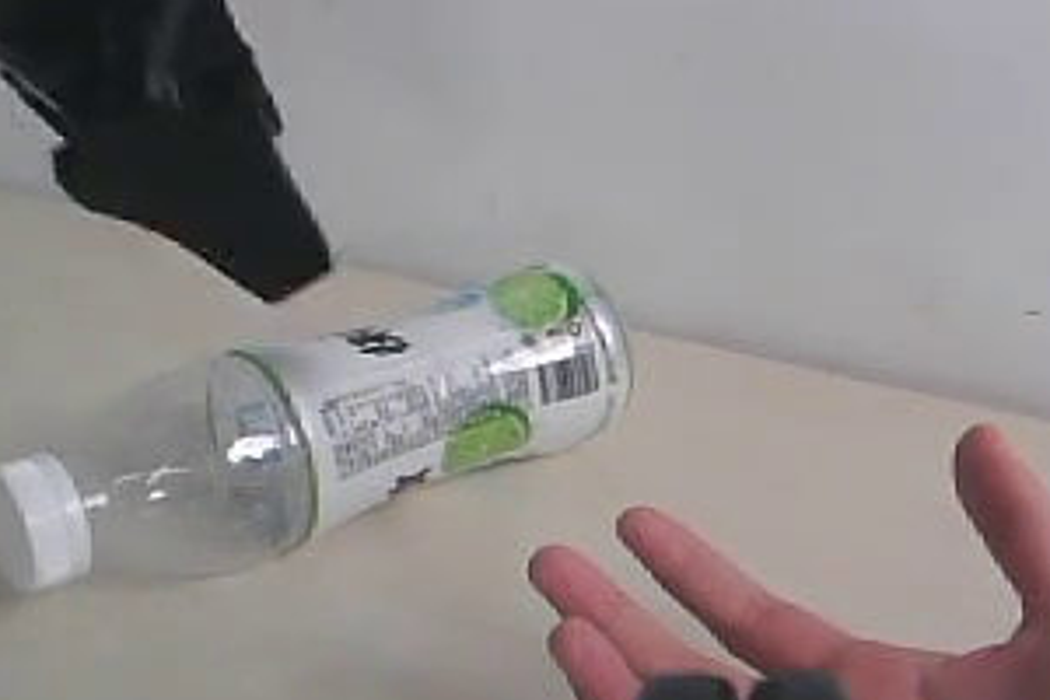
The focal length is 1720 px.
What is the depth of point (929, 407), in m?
0.739
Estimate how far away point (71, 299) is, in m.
0.773
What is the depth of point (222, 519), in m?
0.616
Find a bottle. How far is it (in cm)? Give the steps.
Position in the image: (229, 460)
Edges: (276, 347), (338, 521)
Size in the image = sqrt((338 - 276)^2 + (521 - 347)^2) = 185 px
Physical size ≈ 6.2 cm
Distance from the camera = focal length * physical size / size in the image = 1720 * 6.2 / 185 = 57.6 cm
